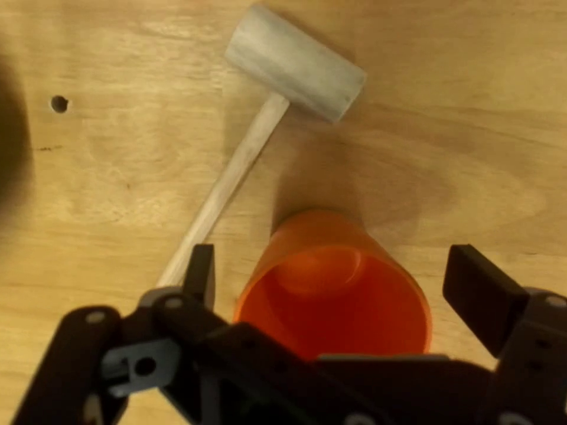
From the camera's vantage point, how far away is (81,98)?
0.230 m

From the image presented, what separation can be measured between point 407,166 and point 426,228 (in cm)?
3.7

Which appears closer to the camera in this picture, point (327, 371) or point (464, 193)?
point (327, 371)

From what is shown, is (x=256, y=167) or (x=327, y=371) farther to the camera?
(x=256, y=167)

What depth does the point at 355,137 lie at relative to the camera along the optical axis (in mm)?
234

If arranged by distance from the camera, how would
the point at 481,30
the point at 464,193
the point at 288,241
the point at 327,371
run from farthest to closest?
1. the point at 464,193
2. the point at 481,30
3. the point at 288,241
4. the point at 327,371

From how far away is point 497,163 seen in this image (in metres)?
0.236

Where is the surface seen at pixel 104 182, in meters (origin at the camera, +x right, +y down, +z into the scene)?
(-0.103, -0.018, 0.244)

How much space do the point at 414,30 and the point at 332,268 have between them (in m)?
0.131

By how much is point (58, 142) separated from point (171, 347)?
17.9cm

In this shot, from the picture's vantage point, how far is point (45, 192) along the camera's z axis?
0.246 meters

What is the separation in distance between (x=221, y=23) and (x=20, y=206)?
159 mm

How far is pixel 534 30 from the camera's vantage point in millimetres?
218

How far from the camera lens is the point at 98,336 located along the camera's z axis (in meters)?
0.097

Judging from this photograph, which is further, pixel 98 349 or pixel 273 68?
pixel 273 68

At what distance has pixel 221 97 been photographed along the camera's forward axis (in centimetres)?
22.9

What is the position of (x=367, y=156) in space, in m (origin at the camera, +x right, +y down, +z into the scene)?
(0.044, -0.030, 0.237)

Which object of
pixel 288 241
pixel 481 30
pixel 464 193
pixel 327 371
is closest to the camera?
pixel 327 371

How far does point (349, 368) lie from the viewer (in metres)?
0.094

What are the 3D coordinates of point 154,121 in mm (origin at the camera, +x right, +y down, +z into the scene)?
(-71, -50, 233)

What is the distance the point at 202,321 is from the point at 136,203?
0.524ft

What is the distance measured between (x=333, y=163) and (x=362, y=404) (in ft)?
0.575

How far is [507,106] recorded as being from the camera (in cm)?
22.8
